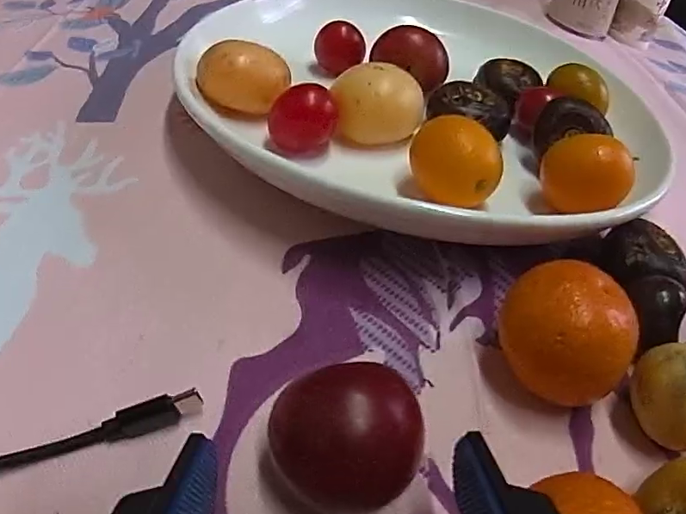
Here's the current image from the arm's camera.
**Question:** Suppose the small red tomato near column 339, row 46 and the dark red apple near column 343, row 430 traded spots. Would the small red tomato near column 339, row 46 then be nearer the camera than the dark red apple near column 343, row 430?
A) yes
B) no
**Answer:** A

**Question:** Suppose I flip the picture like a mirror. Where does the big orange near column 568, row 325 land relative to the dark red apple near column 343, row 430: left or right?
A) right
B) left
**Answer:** B

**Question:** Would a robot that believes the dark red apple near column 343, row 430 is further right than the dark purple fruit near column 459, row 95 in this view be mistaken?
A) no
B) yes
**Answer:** B

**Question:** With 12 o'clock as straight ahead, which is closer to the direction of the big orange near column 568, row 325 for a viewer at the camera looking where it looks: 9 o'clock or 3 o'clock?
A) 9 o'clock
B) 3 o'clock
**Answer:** B

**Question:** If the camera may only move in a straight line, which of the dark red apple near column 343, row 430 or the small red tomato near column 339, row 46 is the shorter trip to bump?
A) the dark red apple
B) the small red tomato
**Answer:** A

